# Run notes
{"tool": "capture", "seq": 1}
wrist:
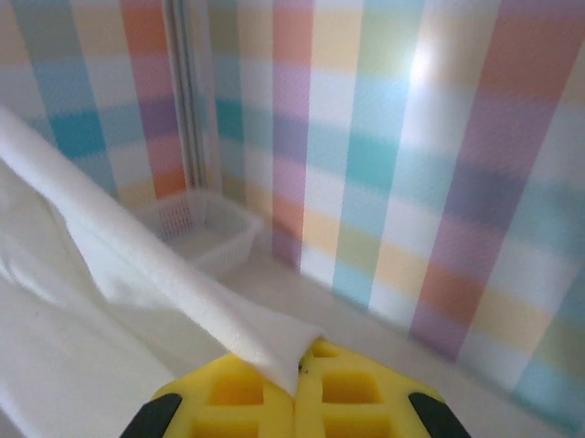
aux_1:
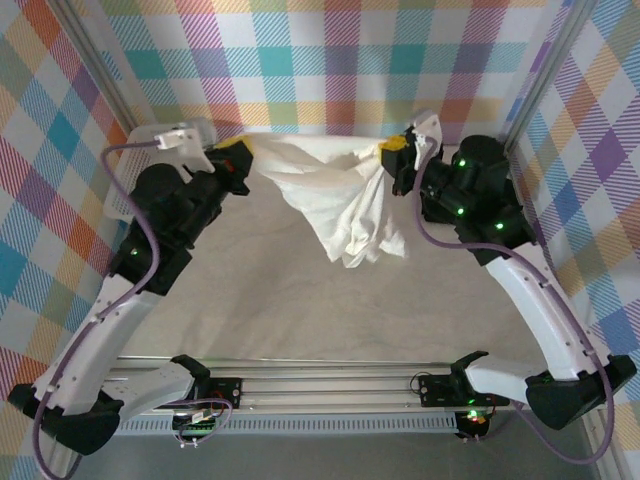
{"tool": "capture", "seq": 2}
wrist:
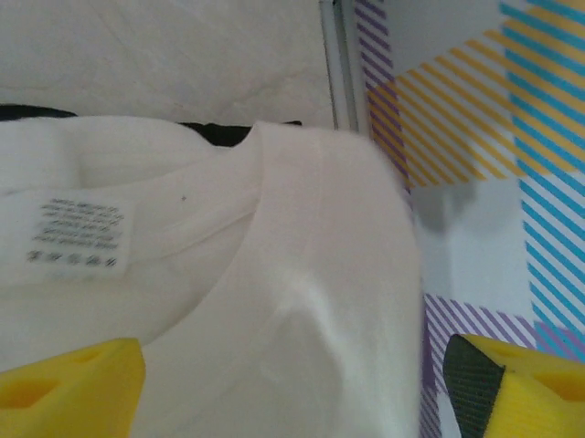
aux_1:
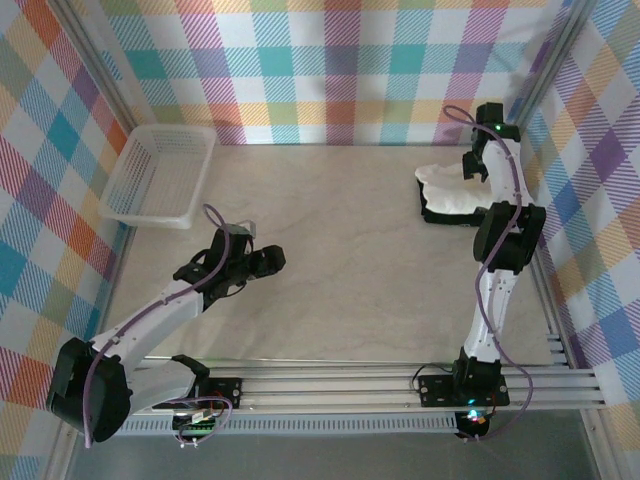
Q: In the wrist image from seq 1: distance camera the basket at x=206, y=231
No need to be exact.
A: roughly 0.92 metres
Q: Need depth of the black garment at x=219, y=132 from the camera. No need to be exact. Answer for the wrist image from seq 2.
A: roughly 0.19 metres
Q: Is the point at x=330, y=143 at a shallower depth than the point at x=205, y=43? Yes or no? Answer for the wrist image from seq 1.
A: yes
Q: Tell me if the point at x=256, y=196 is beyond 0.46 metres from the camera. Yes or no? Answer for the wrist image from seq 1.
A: yes
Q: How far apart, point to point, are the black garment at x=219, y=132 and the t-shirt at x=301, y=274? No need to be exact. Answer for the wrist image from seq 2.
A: roughly 0.09 metres
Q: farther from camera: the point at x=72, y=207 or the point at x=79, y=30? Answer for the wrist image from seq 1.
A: the point at x=79, y=30
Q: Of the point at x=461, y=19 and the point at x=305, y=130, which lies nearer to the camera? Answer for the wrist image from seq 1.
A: the point at x=461, y=19
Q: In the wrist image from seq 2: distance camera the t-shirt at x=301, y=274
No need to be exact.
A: roughly 0.18 metres
